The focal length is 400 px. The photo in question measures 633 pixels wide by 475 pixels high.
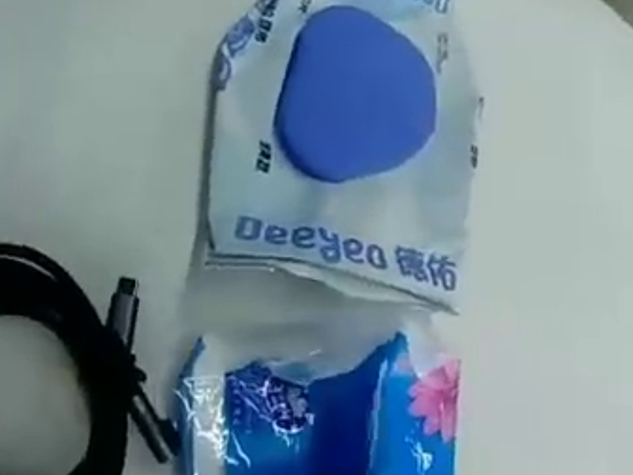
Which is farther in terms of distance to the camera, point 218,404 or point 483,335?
point 483,335

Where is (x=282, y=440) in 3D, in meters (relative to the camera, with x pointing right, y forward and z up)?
(-0.012, 0.117, -0.065)

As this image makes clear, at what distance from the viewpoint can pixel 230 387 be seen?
0.119 m

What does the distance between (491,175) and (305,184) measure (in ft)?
0.359

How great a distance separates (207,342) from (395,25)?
19.6cm

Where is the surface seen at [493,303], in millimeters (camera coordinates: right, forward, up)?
(85, 176, -30)

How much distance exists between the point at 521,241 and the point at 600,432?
0.418ft

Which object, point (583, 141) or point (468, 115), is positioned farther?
point (583, 141)

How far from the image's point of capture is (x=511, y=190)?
206mm

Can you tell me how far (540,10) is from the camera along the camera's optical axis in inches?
12.75

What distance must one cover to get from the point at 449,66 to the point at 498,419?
18.8cm

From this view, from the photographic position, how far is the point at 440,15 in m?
0.216

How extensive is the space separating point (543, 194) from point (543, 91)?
0.106 meters

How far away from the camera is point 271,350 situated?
0.134 meters

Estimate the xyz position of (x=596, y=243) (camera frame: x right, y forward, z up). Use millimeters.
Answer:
(184, 217, 4)

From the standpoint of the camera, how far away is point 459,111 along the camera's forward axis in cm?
19.1

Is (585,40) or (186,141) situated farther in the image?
(585,40)

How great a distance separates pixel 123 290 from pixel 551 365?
0.667 ft

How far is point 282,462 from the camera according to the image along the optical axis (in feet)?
0.377

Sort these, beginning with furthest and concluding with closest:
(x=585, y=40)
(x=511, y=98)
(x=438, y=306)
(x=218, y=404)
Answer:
(x=585, y=40) → (x=511, y=98) → (x=438, y=306) → (x=218, y=404)

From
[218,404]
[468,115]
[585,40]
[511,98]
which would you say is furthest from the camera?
[585,40]

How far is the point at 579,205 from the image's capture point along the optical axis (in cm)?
22.3

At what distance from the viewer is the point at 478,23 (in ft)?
0.867
